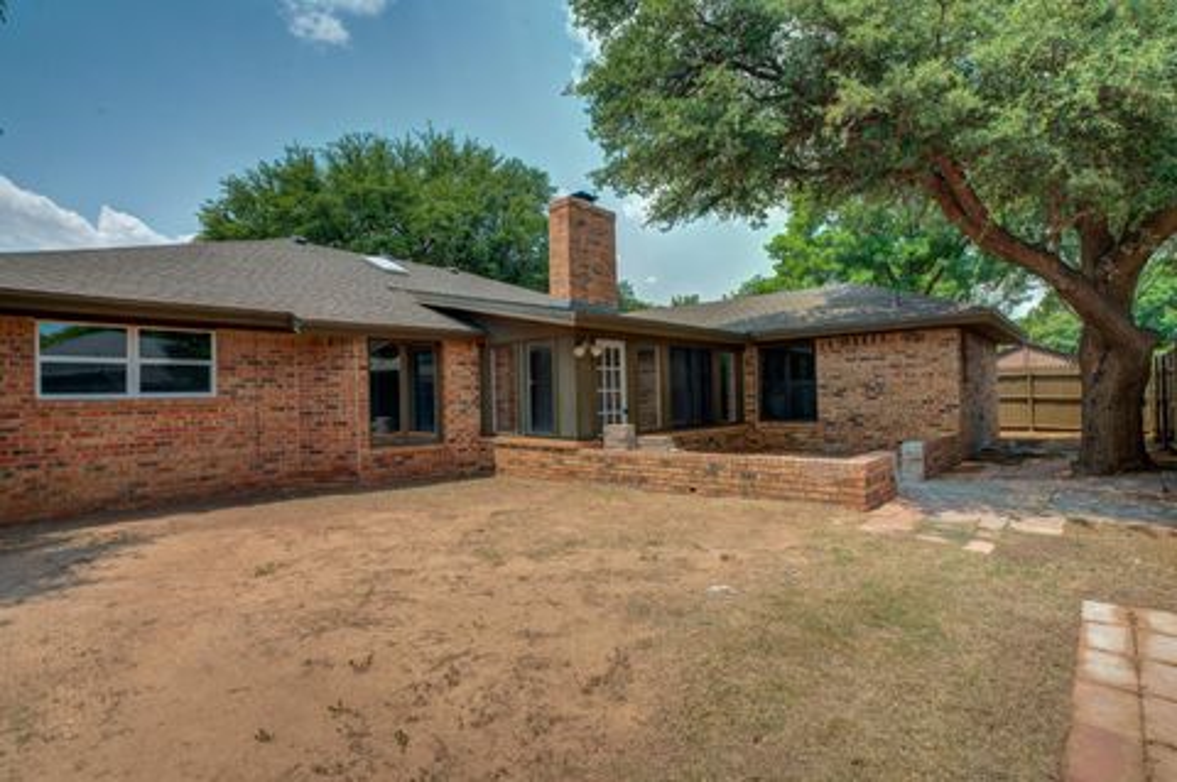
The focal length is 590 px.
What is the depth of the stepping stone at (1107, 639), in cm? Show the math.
Edges: (1080, 634), (1133, 642)
True size ≈ 29.0 cm
Size in the image = √((1133 − 1080)² + (642 − 634)²) = 54 px
Distance from the camera = focal length × true size / size in the image = 590 × 29.0 / 54 = 316.9 cm
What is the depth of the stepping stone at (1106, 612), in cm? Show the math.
Edges: (1080, 609), (1126, 615)
True size ≈ 27.9 cm
Size in the image = √((1126 − 1080)² + (615 − 609)²) = 46 px
Distance from the camera = focal length × true size / size in the image = 590 × 27.9 / 46 = 357.8 cm
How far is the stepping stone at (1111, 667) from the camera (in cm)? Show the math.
Edges: (1078, 661), (1137, 677)
True size ≈ 29.3 cm
Size in the image = √((1137 − 1078)² + (677 − 661)²) = 61 px
Distance from the camera = focal length × true size / size in the image = 590 × 29.3 / 61 = 283.4 cm
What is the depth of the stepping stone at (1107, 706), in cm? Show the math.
Edges: (1072, 698), (1140, 719)
True size ≈ 29.7 cm
Size in the image = √((1140 − 1072)² + (719 − 698)²) = 71 px
Distance from the camera = focal length × true size / size in the image = 590 × 29.7 / 71 = 246.8 cm
